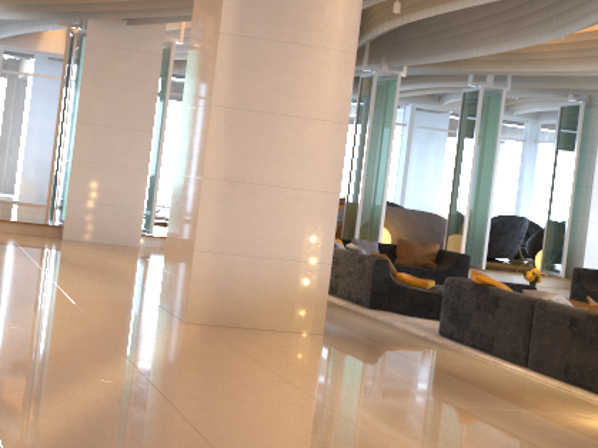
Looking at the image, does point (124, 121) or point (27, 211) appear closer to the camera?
point (124, 121)

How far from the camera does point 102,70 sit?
20.0 m

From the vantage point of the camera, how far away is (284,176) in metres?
11.0

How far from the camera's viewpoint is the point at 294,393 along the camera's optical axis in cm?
788

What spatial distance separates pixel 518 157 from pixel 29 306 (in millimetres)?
21465

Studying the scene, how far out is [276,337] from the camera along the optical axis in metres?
10.6

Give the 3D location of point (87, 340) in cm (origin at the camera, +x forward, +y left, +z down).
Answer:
(908, 152, 83)

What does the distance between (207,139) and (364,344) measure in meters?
2.21

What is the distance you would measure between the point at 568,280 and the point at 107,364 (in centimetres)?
1606

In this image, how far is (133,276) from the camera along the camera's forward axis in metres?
14.9

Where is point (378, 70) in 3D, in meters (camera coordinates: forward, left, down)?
(21.83, -1.38, -2.65)

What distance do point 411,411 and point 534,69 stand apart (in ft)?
42.8

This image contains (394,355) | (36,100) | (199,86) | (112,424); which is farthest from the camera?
(36,100)

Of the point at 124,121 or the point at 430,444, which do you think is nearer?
the point at 430,444

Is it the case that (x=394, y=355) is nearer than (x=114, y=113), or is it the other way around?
(x=394, y=355)

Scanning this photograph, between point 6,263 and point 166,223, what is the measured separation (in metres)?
10.7

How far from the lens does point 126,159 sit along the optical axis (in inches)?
795

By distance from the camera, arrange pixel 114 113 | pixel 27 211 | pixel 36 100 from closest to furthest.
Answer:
1. pixel 114 113
2. pixel 27 211
3. pixel 36 100

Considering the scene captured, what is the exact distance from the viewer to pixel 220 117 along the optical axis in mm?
10793

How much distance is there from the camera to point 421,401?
8151 millimetres

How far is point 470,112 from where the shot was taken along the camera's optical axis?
22.7 meters

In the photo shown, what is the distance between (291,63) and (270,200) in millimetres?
1204

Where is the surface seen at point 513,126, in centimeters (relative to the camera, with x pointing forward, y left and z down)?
(3054, -514, -236)
